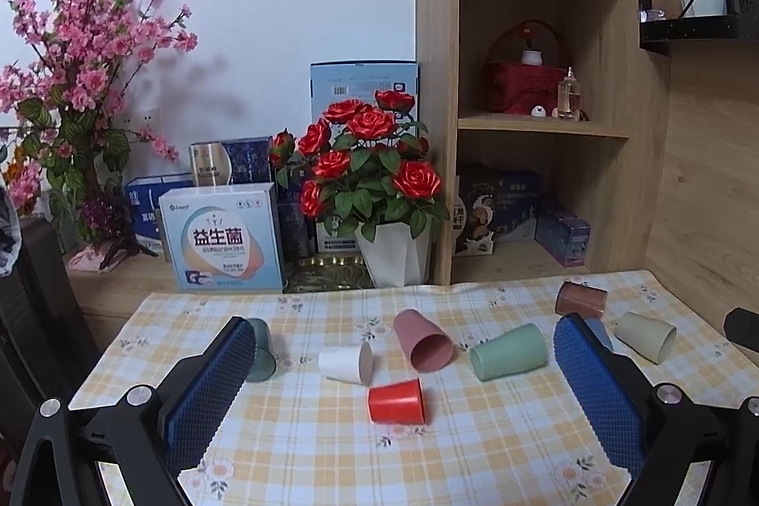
* **the pink cup located at (x=430, y=350) - width:** 63 millimetres
* **measured depth of the red cup located at (x=393, y=404):** 409 millimetres
* **the pink cup located at (x=430, y=350) depth (from camera):** 558 millimetres
* **3D dist the pink cup located at (x=430, y=350) to the white cup located at (x=343, y=363):** 149 millimetres
* **camera range to the green cup located at (x=520, y=350):** 492 millimetres
* **lens-to-white cup located at (x=343, y=363) distance:** 478 millimetres
